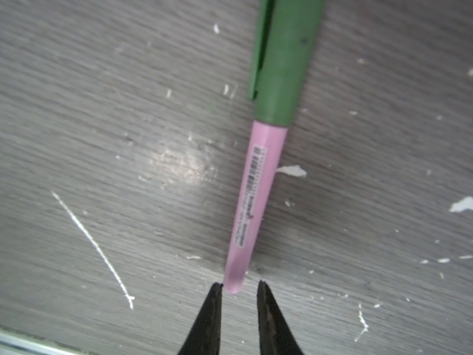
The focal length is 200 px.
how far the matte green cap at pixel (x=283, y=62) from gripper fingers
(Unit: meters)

0.09 m

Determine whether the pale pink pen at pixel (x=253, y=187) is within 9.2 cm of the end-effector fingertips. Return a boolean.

true

